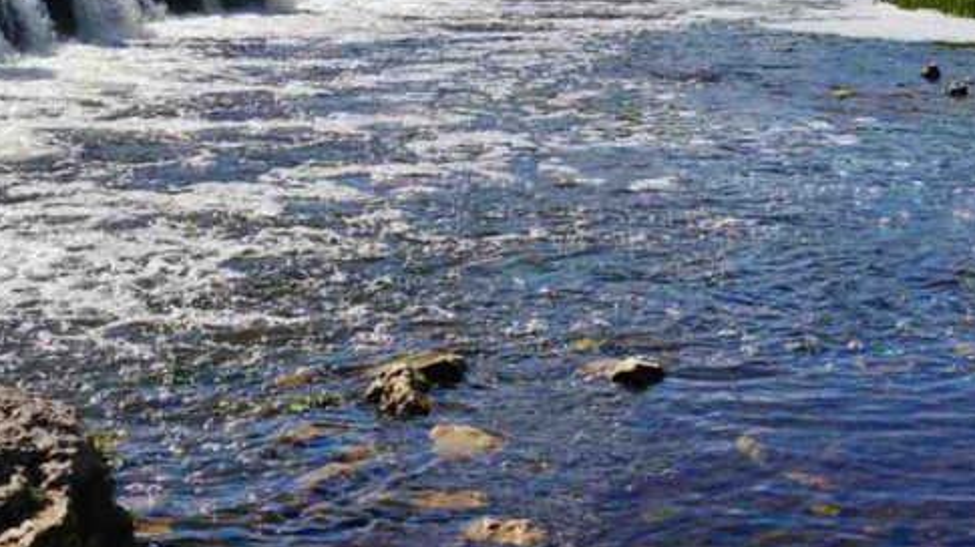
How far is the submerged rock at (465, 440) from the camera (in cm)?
725.0
